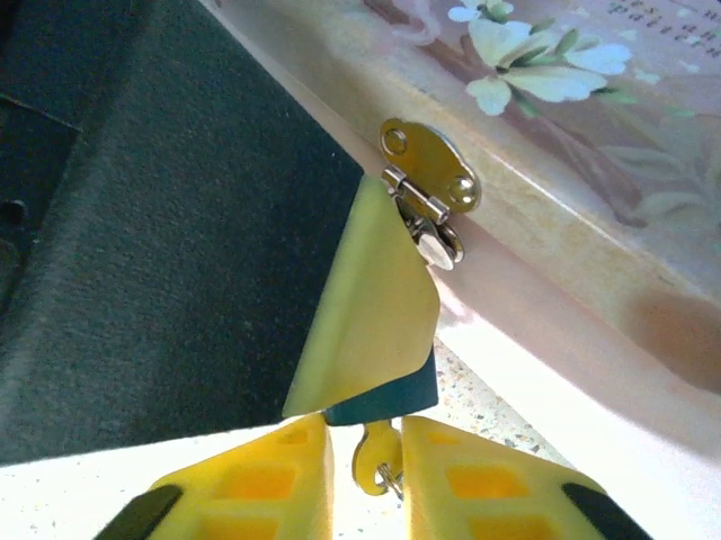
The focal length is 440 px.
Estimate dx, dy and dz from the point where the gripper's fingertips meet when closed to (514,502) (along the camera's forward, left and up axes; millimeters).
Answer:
(-34, -19, 4)

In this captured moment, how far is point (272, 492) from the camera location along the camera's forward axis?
72 millimetres

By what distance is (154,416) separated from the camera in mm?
53

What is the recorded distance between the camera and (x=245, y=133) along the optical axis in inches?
2.12

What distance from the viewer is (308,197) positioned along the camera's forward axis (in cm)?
6.1

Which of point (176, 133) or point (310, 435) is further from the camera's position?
point (310, 435)

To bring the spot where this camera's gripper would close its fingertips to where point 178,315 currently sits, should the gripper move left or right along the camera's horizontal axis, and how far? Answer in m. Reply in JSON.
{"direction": "left", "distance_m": 0.023}

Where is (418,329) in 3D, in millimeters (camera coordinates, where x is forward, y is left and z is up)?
(91, -12, -11)

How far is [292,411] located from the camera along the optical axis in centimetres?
6.2

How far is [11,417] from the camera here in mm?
45

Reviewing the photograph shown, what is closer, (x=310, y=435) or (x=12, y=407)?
(x=12, y=407)

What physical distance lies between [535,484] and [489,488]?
11 millimetres

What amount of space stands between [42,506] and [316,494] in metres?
0.226

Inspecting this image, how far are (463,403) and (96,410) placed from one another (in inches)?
6.20

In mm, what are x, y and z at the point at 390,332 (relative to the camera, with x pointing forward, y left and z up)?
(78, -5, -10)

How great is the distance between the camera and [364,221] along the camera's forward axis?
0.065 m

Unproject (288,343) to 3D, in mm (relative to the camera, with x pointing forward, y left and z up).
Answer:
(61, 10, -10)

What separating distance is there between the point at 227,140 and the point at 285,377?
3.2 cm

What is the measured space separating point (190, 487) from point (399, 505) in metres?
0.136

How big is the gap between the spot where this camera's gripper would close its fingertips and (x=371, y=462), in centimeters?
1.0

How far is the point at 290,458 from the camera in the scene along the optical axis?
7.2 cm

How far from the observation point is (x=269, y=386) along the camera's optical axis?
61 mm

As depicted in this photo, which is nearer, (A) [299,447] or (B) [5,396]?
(B) [5,396]

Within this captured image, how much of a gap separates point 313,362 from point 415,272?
0.029 m
